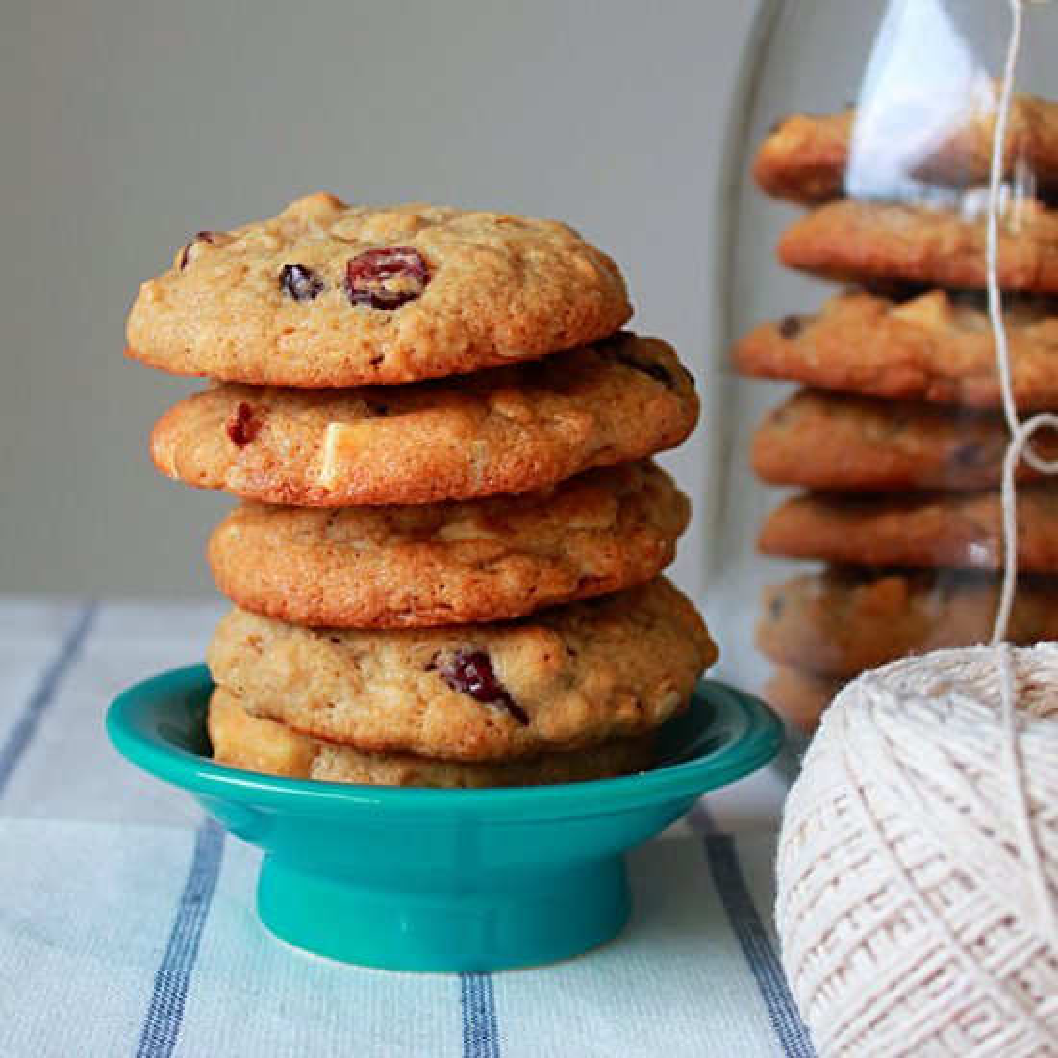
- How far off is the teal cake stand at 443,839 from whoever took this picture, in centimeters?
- 41 centimeters
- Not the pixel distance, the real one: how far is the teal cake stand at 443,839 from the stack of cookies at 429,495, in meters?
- 0.05 meters
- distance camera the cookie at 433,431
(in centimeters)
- 40 centimeters
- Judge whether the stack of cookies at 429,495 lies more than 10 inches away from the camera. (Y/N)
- Y
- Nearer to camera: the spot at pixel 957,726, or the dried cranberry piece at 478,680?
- The spot at pixel 957,726
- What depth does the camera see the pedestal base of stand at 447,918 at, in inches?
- 17 inches
